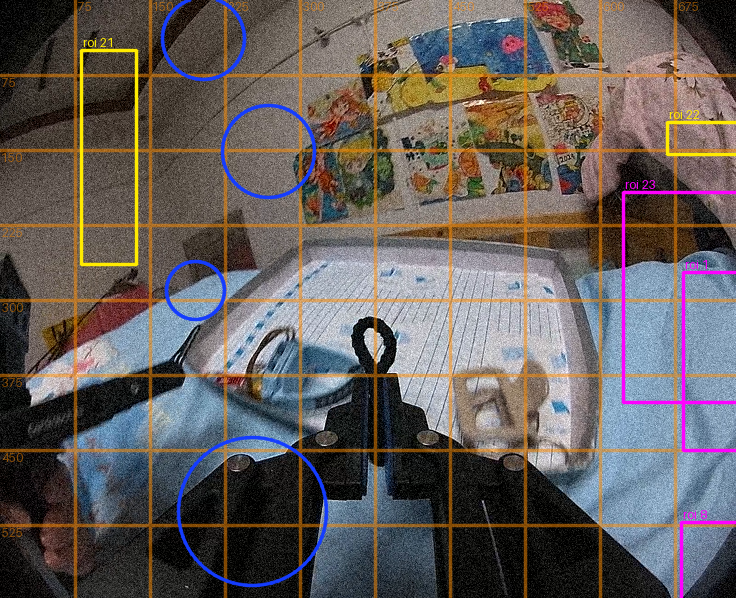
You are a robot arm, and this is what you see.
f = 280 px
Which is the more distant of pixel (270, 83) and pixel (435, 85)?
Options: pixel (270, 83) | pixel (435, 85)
pixel (270, 83)
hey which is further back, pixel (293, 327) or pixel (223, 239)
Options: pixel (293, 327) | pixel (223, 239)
pixel (223, 239)
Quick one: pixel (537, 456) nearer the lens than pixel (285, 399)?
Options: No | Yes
Yes
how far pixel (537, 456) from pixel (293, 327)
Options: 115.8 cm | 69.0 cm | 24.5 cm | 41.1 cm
24.5 cm
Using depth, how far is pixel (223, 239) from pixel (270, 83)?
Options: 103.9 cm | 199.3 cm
103.9 cm
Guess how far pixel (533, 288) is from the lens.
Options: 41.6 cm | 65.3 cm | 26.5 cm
26.5 cm
